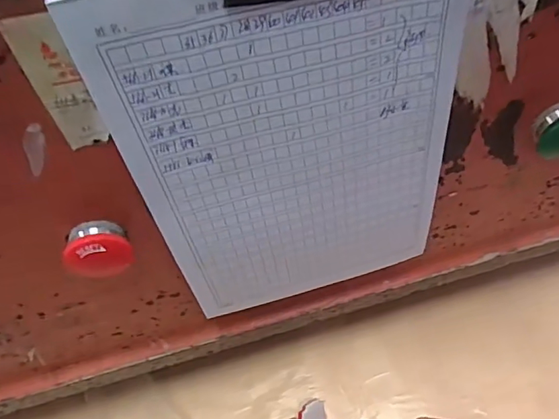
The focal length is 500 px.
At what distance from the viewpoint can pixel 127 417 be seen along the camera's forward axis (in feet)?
1.654

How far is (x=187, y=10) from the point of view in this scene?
226 millimetres

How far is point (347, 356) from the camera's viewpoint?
1.751 ft

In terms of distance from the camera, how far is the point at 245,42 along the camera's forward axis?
24.4 centimetres

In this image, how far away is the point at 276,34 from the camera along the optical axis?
9.60 inches

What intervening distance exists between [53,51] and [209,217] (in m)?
0.127

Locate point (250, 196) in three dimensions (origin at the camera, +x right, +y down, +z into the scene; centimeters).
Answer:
(-1.7, -0.8, 31.7)

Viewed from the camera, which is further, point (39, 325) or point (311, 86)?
point (39, 325)

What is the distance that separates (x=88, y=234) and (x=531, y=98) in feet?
0.989

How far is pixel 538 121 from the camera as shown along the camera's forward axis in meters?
0.340

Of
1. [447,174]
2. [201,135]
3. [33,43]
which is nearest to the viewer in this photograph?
[33,43]

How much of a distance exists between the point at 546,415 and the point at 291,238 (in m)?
0.327

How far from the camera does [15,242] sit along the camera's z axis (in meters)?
0.320

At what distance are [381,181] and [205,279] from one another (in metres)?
0.145

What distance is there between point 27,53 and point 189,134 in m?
0.080

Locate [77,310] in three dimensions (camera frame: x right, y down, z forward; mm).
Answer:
(-149, 76, 384)

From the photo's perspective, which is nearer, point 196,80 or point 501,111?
point 196,80

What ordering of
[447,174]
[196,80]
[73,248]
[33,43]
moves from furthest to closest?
[447,174]
[73,248]
[196,80]
[33,43]

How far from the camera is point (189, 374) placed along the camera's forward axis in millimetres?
532

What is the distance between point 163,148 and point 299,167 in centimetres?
8.1

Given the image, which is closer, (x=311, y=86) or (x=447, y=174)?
(x=311, y=86)

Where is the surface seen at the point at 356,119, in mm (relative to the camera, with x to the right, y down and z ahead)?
(46, -53, 291)

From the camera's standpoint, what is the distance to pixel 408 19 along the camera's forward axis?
253 mm
